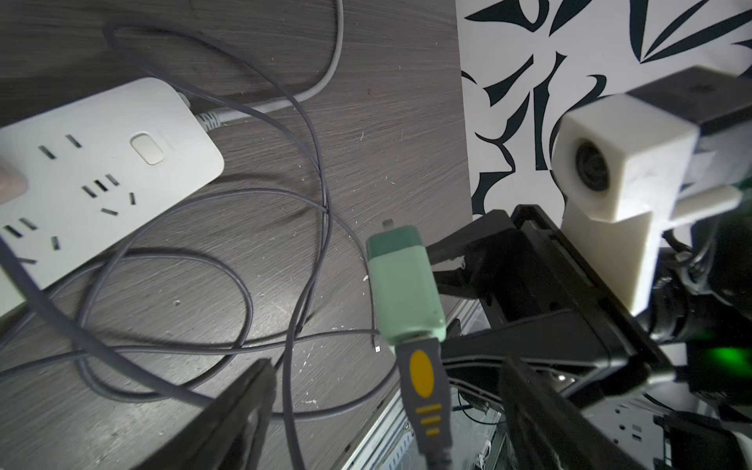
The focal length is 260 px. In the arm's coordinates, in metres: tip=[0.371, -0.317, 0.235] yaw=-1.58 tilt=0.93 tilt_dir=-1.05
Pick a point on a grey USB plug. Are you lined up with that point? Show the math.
Grey USB plug: pixel (423, 386)
Spot straight below the gripper: (383, 375)
Gap right in the image ~ 0.005 m
Gap up in the image ~ -0.001 m
Image right, in the arm's axes = (cos(yaw), sin(yaw)) = (cos(-1.58), sin(-1.58)) = (-0.009, -1.000)
Image up, in the arm's axes = (-sin(yaw), cos(yaw)) = (1.000, -0.009)
Move = gap right * image right + gap up * image up = 0.005 * (-0.009, -1.000) + (-0.001) * (1.000, -0.009) = (-0.001, -0.005) m
Goal = tip + move = (0.371, -0.317) + (-0.001, -0.005) = (0.370, -0.322) m
Length of the move = sqrt((-0.001)**2 + (-0.005)**2) = 0.005 m
Lined up (within 0.02 m)? 0.005 < 0.02, so yes
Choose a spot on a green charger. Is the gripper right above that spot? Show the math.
Green charger: pixel (402, 284)
Spot straight below the gripper: (383, 375)
Gap right in the image ~ 0.011 m
Gap up in the image ~ 0.029 m
Image right, in the arm's axes = (cos(yaw), sin(yaw)) = (cos(-1.58), sin(-1.58)) = (-0.009, -1.000)
Image up, in the arm's axes = (-sin(yaw), cos(yaw)) = (1.000, -0.009)
Move = gap right * image right + gap up * image up = 0.011 * (-0.009, -1.000) + 0.029 * (1.000, -0.009) = (0.029, -0.011) m
Goal = tip + move = (0.371, -0.317) + (0.029, -0.011) = (0.400, -0.328) m
Length of the move = sqrt(0.029**2 + (-0.011)**2) = 0.031 m
Lined up (within 0.02 m)? 0.031 >= 0.02, so no
